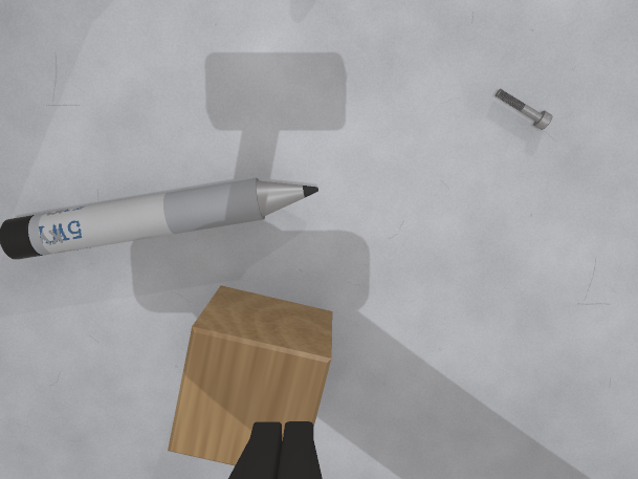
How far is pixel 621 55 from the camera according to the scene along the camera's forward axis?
0.747 ft

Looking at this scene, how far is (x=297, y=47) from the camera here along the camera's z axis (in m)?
0.231

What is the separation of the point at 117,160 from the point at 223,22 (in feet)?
0.257

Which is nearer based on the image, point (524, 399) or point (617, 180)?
point (617, 180)

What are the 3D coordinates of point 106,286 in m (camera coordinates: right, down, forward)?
(-0.102, 0.023, 0.258)

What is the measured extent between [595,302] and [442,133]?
10.9 centimetres

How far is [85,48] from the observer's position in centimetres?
23.4

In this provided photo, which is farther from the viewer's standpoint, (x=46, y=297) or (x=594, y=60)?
(x=46, y=297)

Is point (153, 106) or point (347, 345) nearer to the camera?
point (153, 106)

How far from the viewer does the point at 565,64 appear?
0.229 m

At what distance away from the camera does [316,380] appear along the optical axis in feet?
0.674

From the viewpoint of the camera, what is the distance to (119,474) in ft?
0.918

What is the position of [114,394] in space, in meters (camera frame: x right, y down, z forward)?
(-0.103, 0.078, 0.270)

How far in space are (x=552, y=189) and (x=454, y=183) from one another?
4.5 cm

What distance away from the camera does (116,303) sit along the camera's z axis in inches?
10.21

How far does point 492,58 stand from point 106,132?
17.5 centimetres

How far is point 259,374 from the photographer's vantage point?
0.674 ft
